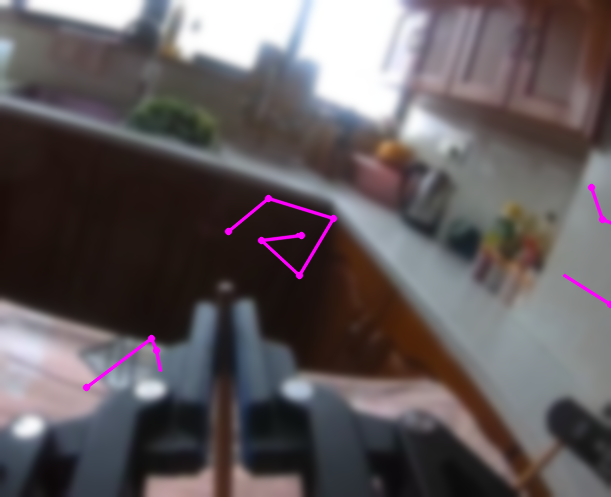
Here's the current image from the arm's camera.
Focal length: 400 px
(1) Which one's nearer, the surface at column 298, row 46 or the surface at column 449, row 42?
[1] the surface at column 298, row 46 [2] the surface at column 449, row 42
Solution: [2]
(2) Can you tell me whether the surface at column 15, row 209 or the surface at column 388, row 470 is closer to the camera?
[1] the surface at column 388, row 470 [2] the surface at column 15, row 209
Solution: [1]
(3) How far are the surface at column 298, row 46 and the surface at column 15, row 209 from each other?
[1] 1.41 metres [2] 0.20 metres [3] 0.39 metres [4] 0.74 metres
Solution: [1]
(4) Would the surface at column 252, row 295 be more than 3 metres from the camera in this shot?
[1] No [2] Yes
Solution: [1]
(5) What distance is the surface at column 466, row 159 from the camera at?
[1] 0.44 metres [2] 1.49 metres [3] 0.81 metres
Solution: [2]
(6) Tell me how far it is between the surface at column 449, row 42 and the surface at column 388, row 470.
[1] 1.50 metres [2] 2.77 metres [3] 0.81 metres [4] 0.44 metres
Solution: [1]
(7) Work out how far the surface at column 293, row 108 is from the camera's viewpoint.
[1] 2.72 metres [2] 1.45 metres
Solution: [2]
